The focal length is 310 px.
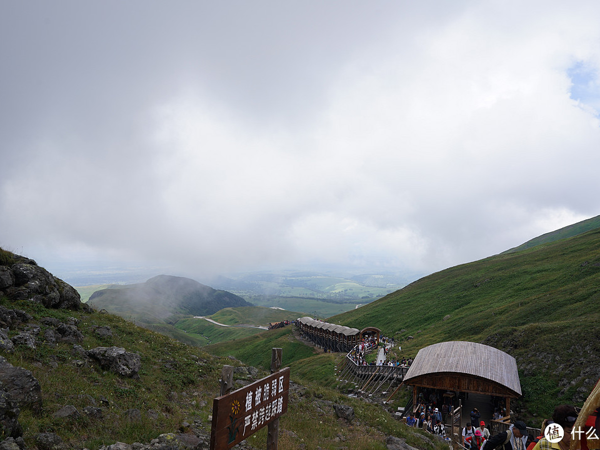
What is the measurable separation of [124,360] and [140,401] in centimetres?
353

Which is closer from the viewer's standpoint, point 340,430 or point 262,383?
point 262,383

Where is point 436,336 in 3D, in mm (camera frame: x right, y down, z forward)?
(23370, 18998, 52442)

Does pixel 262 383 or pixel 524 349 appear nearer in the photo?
pixel 262 383

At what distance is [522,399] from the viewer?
26074 millimetres

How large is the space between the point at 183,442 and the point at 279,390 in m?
4.15

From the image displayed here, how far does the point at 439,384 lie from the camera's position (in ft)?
88.6

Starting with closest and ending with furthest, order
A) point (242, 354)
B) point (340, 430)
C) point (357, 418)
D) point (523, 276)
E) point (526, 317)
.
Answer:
point (340, 430), point (357, 418), point (526, 317), point (523, 276), point (242, 354)

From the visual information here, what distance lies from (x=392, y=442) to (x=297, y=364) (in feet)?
141

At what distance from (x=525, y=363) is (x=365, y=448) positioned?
81.3 ft

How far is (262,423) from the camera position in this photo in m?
9.19

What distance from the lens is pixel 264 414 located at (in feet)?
30.7

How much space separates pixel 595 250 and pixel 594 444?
257 ft

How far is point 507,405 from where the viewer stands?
24.7 metres

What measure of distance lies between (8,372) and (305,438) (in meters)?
11.8

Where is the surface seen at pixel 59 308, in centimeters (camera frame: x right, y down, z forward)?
(-1543, 537, 2091)

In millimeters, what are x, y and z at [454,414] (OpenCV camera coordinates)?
(12140, 14832, 24104)

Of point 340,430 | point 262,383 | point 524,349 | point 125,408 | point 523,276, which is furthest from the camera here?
point 523,276

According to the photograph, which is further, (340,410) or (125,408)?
(340,410)

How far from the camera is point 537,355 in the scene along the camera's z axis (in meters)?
30.1

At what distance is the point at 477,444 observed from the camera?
16.0 metres

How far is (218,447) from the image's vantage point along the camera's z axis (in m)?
7.50

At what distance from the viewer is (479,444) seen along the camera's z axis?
16.3 metres
